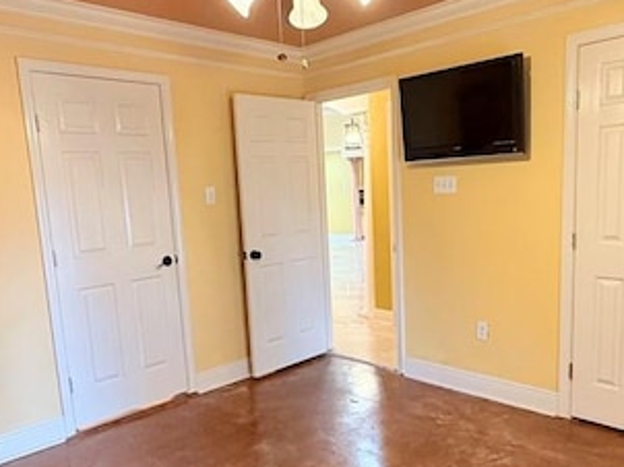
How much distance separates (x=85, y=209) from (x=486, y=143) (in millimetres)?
2311

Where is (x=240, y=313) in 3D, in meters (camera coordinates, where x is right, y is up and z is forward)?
(-0.52, -0.59, 4.01)

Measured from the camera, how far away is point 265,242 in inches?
157

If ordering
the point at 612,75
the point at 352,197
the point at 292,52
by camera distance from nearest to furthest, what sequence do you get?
1. the point at 612,75
2. the point at 292,52
3. the point at 352,197

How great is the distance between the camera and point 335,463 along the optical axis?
2686 mm

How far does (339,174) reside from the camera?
480 inches

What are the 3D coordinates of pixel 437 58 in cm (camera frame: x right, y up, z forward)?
(77, 105, 346)

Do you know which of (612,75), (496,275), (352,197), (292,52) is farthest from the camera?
(352,197)

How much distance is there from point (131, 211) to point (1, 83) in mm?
944

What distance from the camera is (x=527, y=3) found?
3028 millimetres

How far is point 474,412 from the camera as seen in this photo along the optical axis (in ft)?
10.5

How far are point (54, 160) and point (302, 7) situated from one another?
184cm

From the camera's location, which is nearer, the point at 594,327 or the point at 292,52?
the point at 594,327

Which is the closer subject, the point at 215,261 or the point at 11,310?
the point at 11,310

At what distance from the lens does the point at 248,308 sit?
3.95 metres

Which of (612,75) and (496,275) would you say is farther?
(496,275)

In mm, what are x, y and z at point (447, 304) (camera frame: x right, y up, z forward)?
(879, -473, 3568)

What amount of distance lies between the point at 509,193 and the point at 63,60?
8.53 feet

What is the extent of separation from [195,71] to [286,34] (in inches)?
26.6

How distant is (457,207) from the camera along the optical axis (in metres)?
3.44

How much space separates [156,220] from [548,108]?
7.80 feet

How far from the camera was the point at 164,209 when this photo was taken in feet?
11.7

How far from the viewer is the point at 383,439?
2927mm
